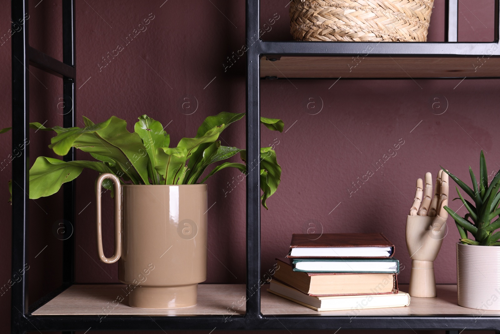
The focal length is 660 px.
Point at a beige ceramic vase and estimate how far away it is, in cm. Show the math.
Position in the image: (158, 241)
Edges: (146, 185), (171, 307)
Size in pixels = √((171 − 146)² + (307 − 185)²) = 125 px
True size ≈ 17.5 cm
Distance = focal length × true size / size in pixels = 660 × 17.5 / 125 = 92.4 cm
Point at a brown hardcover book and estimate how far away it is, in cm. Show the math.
Position in the image: (339, 299)
Edges: (267, 290), (408, 304)
Size in pixels = √((408 − 267)² + (304 − 290)²) = 142 px
True size ≈ 20.1 cm
Distance = focal length × true size / size in pixels = 660 × 20.1 / 142 = 93.4 cm
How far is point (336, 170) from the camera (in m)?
1.16
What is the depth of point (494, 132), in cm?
114.9
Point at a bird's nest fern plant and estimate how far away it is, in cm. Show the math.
Position in the image: (148, 154)
Edges: (0, 132), (274, 152)
Size in pixels = √((274 − 0)² + (152 − 132)²) = 275 px
True size ≈ 39.1 cm
Distance = focal length × true size / size in pixels = 660 × 39.1 / 275 = 93.8 cm
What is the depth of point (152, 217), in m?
0.92
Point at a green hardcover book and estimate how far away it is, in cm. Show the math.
Position in the image: (347, 265)
Edges: (292, 263), (399, 266)
Size in pixels = √((399 − 292)² + (266 − 263)²) = 107 px
True size ≈ 15.4 cm
Distance = focal length × true size / size in pixels = 660 × 15.4 / 107 = 95.0 cm
